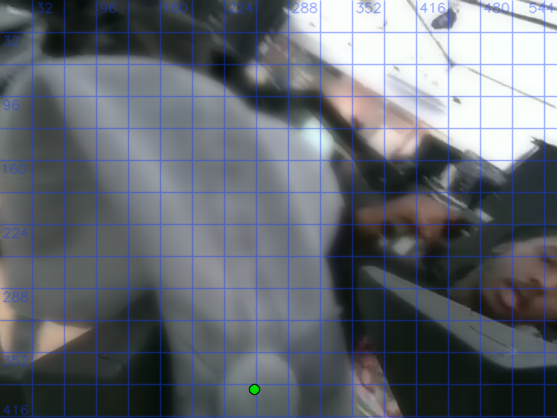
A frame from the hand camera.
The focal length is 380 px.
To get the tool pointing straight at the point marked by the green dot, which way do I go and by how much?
Left by 0.3 inches; down by 0.1 inches
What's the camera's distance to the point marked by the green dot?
Around 2.8 inches
